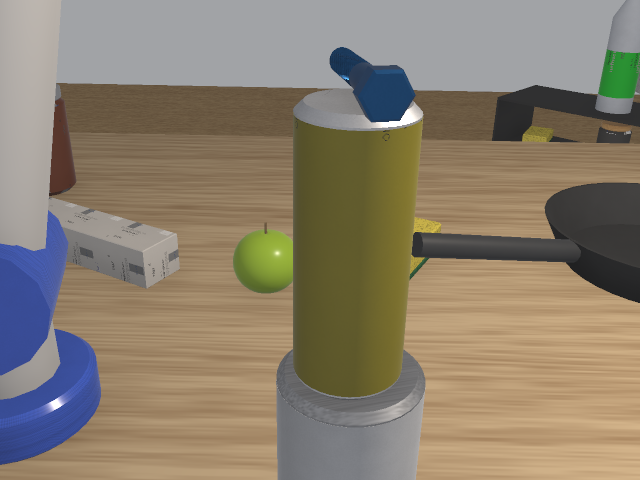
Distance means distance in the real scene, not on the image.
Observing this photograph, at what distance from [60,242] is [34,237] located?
0.053 meters

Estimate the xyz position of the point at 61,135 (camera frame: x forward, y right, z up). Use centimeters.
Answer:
(80.1, -31.3, 12.7)

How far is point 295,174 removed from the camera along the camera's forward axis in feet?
0.898

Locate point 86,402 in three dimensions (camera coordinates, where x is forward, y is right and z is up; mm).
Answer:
(440, -155, -108)

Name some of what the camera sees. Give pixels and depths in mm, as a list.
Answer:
- can (351,243): 267 mm

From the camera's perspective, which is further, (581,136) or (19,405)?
(581,136)

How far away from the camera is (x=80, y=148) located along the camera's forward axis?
0.993m

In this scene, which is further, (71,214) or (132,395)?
(71,214)

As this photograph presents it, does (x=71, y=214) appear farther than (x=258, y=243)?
Yes

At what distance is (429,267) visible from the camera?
0.665m

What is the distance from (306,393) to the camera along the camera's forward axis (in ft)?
1.016

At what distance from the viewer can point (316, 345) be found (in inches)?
11.57

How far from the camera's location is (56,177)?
0.810 metres

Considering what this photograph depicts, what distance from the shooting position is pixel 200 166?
929mm

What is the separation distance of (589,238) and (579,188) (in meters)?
0.064

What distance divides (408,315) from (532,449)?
0.574 feet

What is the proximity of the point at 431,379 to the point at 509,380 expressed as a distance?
0.194ft

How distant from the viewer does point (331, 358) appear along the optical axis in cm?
29.3
